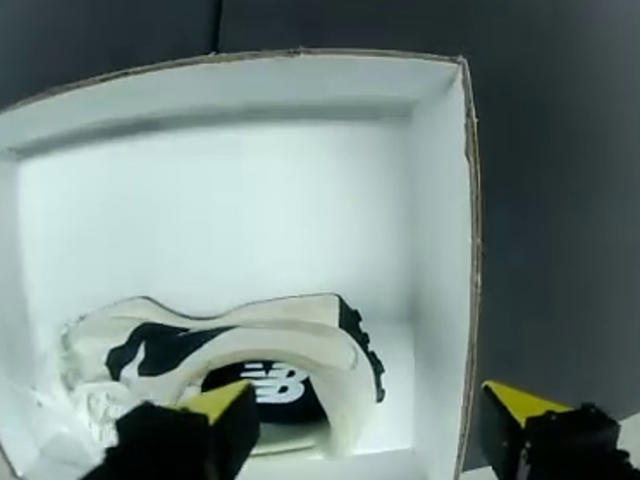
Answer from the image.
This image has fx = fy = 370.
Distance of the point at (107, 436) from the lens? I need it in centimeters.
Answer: Its depth is about 18.1 cm.
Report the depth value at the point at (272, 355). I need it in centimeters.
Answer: Maybe 19.1 cm.
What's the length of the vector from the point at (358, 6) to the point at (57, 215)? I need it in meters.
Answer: It comes to 0.316 m.
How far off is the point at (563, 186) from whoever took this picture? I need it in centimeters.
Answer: Close to 27.0 cm.
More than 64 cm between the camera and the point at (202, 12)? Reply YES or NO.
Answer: NO
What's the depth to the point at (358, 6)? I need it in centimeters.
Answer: 25.9 cm.
